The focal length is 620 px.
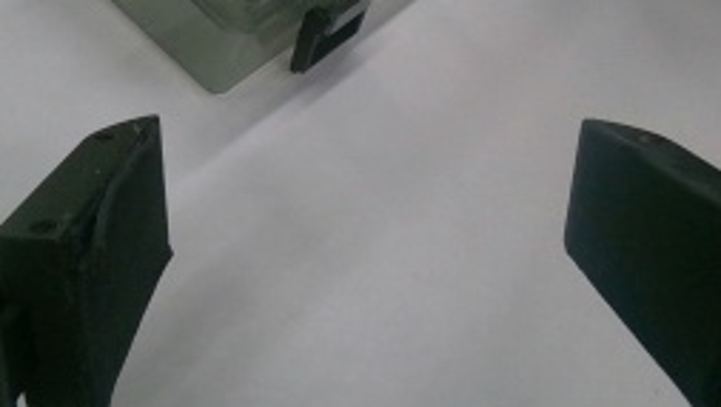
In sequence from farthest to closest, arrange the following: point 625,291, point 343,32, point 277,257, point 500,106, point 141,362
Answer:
point 500,106
point 343,32
point 277,257
point 141,362
point 625,291

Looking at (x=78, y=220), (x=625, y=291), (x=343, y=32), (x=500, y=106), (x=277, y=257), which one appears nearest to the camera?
(x=78, y=220)

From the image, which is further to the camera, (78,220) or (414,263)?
(414,263)

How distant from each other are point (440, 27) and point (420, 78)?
2.6cm

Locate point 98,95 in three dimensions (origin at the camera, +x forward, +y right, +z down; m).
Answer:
(0.156, -0.069, -0.028)

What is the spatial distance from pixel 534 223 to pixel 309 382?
85mm

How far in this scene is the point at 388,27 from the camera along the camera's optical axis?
204 millimetres

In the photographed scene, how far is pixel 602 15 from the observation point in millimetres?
248

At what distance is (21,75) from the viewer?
151mm

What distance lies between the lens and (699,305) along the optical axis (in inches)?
3.04

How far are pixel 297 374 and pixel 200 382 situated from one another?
0.022 m

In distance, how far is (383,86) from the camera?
0.192m

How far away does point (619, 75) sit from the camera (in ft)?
0.775

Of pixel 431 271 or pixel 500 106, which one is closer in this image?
pixel 431 271

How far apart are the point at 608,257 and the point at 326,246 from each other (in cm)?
8.2

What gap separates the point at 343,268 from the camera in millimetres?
162

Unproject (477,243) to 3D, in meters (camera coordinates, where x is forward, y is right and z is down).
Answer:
(0.181, 0.033, 0.011)

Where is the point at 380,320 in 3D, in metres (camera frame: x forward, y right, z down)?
(0.160, 0.005, 0.029)

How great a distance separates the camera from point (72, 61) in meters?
0.157

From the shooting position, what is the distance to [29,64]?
15.3 centimetres

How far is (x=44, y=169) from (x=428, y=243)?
4.01 inches

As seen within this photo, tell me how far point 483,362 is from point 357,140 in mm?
69
